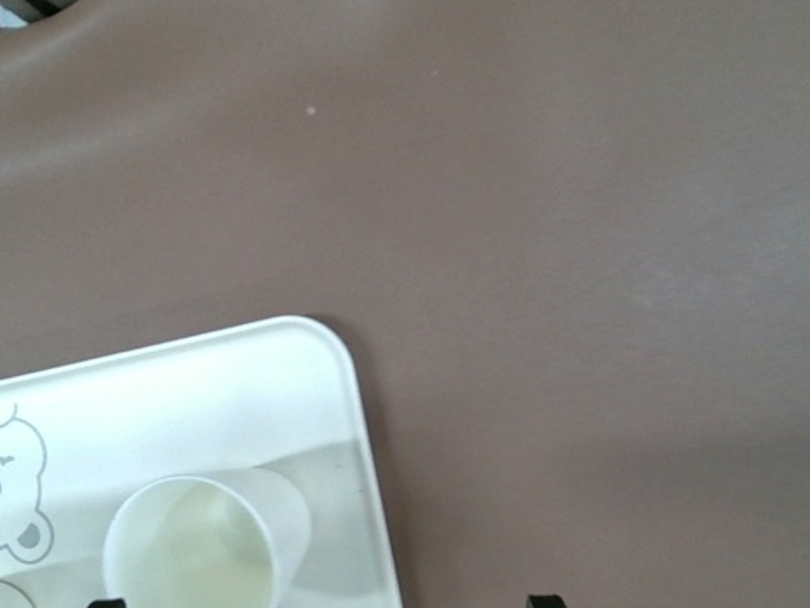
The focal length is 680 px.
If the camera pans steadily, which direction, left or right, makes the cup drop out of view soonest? right
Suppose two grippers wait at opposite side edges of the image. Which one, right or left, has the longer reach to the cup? right
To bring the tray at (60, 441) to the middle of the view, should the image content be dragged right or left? right
